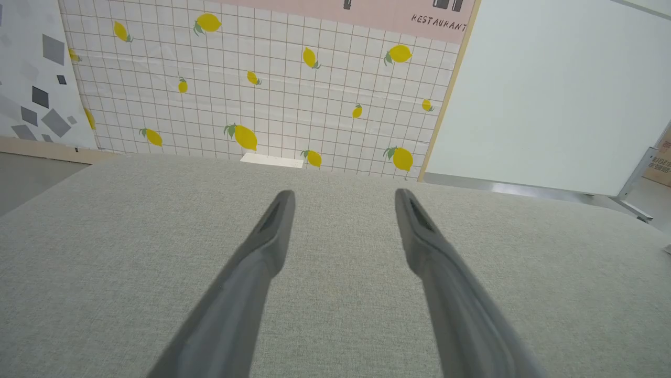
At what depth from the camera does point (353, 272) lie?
26.6 centimetres

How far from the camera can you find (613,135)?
1127 millimetres

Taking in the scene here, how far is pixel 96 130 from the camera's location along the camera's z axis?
3.101ft

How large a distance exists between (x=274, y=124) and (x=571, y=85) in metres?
1.213

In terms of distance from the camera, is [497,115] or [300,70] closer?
[300,70]

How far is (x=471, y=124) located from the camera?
1102 mm

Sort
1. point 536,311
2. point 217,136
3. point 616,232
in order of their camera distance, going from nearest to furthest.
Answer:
point 536,311 < point 616,232 < point 217,136

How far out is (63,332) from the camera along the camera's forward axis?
18.0cm

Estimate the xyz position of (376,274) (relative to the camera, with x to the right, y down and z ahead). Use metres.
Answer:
(0.045, 0.098, 0.268)

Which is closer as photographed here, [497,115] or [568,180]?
[497,115]

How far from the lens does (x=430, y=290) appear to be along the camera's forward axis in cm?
8.4

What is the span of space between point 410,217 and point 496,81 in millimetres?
1175

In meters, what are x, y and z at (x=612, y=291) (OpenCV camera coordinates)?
(0.330, 0.132, 0.285)

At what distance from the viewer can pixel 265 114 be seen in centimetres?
91.4

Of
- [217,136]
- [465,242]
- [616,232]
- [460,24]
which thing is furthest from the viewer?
[217,136]

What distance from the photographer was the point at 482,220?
0.384 metres

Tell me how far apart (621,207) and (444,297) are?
1.871 meters

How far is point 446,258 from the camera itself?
0.086 metres

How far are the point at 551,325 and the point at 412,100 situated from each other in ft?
2.540

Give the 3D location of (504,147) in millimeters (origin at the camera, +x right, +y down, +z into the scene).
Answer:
(773, -148, 1154)

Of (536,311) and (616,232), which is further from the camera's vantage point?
(616,232)

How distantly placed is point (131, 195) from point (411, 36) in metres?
0.832

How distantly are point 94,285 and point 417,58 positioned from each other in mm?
916
